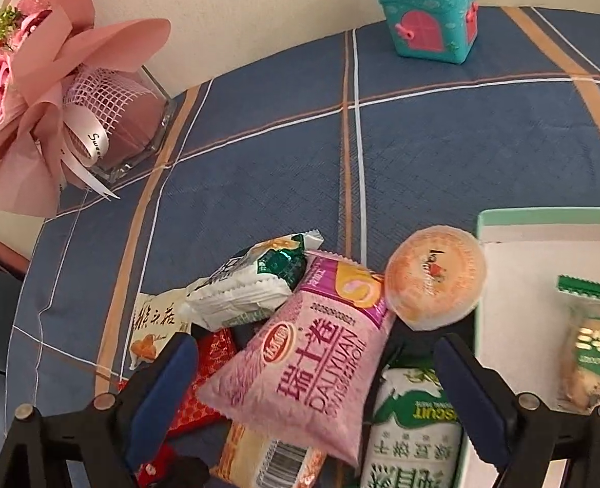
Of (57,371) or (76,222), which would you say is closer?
(57,371)

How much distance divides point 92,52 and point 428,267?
0.30 metres

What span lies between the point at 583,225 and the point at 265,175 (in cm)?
22.4

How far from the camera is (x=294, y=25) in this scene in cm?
32.0

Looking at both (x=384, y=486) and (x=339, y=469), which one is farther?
(x=339, y=469)

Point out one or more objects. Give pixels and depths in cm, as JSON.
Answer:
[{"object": "pink roll packet", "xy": [309, 369], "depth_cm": 10.7}]

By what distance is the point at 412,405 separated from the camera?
0.12 metres

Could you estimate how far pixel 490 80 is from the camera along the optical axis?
198 millimetres

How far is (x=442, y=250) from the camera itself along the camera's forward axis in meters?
0.13

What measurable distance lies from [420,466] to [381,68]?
0.989 feet

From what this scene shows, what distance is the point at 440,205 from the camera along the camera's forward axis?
6.90 inches

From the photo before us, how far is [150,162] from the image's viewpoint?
1.162 ft

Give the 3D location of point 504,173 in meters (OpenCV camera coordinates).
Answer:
(0.127, -0.045, 0.164)

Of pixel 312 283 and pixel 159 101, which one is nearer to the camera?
pixel 312 283

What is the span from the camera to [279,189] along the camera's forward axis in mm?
233

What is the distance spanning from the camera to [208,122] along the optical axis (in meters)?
0.33

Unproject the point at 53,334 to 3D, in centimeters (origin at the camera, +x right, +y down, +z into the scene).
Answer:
(-32.6, 11.6, 30.8)

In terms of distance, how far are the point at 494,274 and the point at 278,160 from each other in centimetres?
17.9
